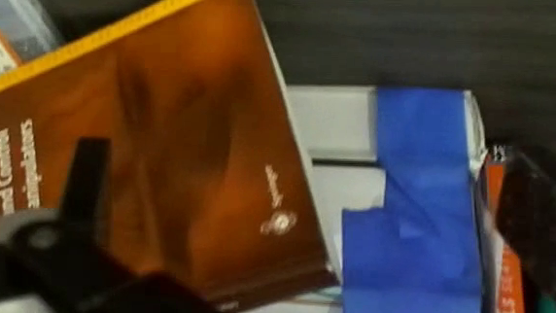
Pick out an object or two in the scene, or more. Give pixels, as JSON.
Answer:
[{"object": "brown book", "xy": [186, 130]}]

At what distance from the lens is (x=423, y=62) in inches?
16.21

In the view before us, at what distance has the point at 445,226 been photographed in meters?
0.382

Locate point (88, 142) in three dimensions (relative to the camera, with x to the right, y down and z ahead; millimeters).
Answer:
(-40, -3, 149)

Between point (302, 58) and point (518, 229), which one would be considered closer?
point (518, 229)

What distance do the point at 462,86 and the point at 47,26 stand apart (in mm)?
239

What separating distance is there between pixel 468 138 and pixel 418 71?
46 mm

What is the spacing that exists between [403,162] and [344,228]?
0.051 metres

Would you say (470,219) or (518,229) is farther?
(470,219)

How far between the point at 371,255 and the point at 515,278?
9.1 cm

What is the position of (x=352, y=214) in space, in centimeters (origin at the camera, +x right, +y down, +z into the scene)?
(3.8, 3.0, 39.1)

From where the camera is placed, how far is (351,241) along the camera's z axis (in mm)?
382

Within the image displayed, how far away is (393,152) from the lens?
0.406 metres

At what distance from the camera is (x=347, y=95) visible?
431 mm

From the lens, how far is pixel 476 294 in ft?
1.195

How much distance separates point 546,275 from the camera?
0.503 ft

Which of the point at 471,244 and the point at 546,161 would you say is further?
the point at 471,244

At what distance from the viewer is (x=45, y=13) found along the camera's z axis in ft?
1.255
